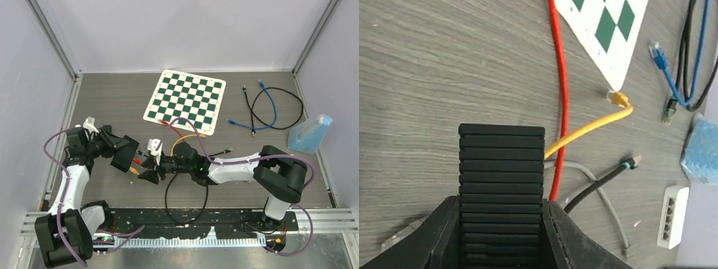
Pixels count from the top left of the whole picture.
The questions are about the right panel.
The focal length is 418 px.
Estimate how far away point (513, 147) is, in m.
0.130
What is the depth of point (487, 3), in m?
0.295
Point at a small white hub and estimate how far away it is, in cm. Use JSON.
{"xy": [672, 216], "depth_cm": 70.3}
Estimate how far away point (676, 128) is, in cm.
70.4
